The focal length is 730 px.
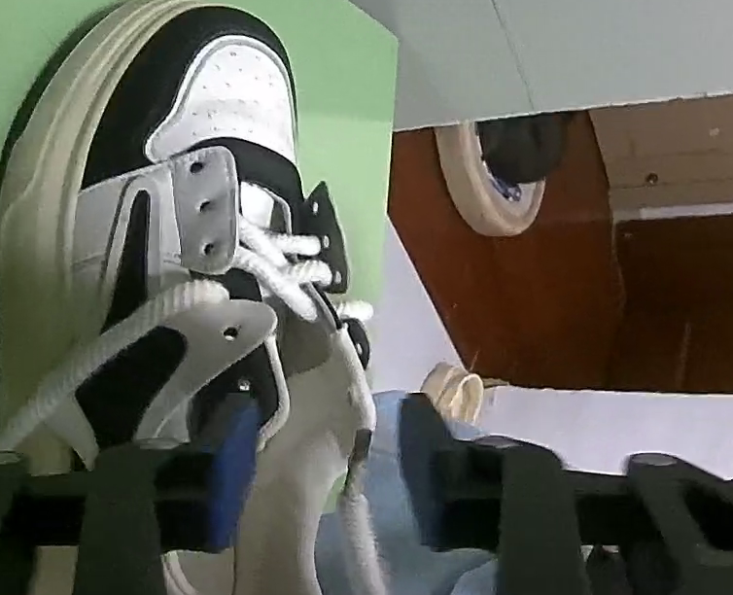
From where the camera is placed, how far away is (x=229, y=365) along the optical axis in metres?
0.204

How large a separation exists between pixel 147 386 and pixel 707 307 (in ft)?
7.236

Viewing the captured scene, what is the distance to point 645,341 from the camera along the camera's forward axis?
6.924 feet

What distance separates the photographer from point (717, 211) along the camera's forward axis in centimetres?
196.0

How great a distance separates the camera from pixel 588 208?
1.948m

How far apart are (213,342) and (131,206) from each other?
0.053 meters

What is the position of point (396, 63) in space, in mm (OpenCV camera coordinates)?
(22, -163, 487)

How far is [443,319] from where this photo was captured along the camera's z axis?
48.74 inches

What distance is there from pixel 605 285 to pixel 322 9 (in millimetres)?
1857

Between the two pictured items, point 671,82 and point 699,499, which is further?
point 671,82

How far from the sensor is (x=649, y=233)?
6.875 ft

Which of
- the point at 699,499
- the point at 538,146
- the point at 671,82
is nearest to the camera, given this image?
the point at 699,499

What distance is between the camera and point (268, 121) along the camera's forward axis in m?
0.253

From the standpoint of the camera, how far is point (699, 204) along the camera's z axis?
1997 millimetres

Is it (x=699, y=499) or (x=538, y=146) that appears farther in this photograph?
(x=538, y=146)

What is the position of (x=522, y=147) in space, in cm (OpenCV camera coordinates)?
(28.7, -27.1, 128.3)
